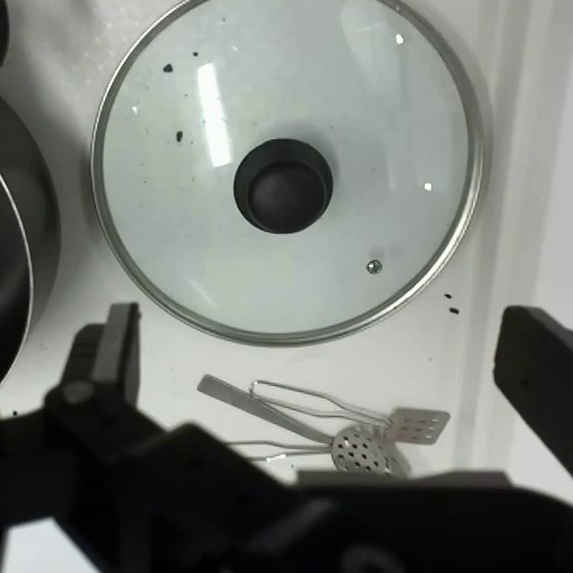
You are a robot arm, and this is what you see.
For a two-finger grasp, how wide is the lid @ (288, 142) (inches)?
9.9 inches
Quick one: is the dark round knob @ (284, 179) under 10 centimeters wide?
yep
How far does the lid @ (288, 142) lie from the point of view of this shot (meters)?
0.402 meters
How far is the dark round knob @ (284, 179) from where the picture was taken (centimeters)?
38.0 centimeters
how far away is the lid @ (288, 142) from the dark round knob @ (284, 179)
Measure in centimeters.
3.5 centimeters
